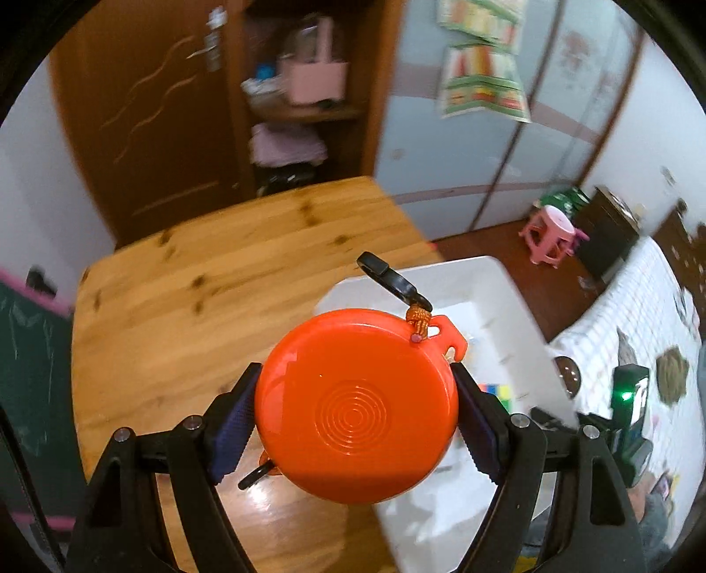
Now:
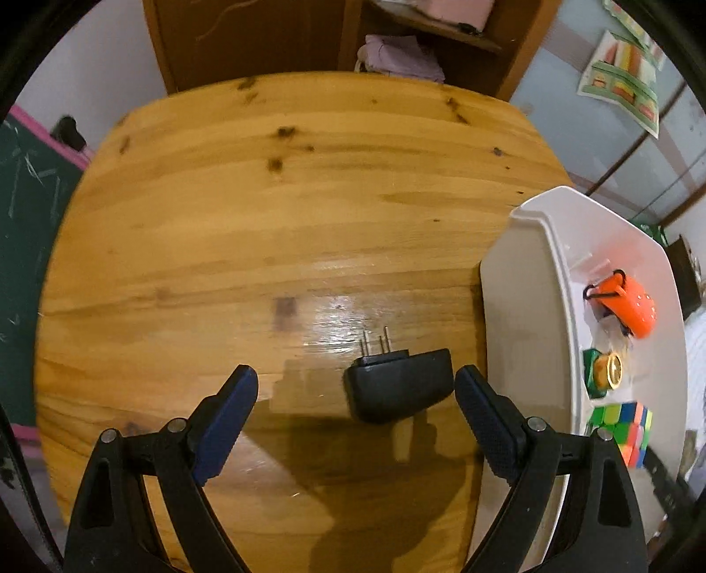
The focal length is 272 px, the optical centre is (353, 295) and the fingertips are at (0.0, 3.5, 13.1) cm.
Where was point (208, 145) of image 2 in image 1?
[153, 299]
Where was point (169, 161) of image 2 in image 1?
[130, 315]
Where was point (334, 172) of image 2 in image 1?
[234, 303]
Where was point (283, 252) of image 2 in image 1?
[216, 361]
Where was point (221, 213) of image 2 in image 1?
[176, 346]
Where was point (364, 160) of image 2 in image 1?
[249, 289]
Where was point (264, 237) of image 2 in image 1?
[204, 355]
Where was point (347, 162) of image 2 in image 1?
[240, 294]
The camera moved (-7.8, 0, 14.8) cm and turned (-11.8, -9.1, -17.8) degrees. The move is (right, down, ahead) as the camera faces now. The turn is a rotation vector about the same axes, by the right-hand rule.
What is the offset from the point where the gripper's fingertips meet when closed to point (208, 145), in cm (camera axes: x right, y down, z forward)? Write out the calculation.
Same point in image 1: (153, 299)
Lens distortion: too large to triangulate
Depth ≈ 20.8 cm
Right of the camera ≈ -14.2 cm
Down from the camera ≈ -14.7 cm
From the fingertips = (right, down, depth) − fingertips = (-14.2, -14.7, 20.8) − (0.0, 3.5, 13.1) = (-14.2, -18.2, 7.7) cm
Is that point where the fingertips would close? no
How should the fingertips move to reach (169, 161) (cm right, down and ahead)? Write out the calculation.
Same point in image 1: (130, 315)
Lens distortion: too large to triangulate
Depth ≈ 19.8 cm
Right of the camera ≈ -18.2 cm
Down from the camera ≈ -13.1 cm
From the fingertips = (right, down, depth) − fingertips = (-18.2, -13.1, 19.8) − (0.0, 3.5, 13.1) = (-18.2, -16.6, 6.7) cm
Is that point where the fingertips would close? no
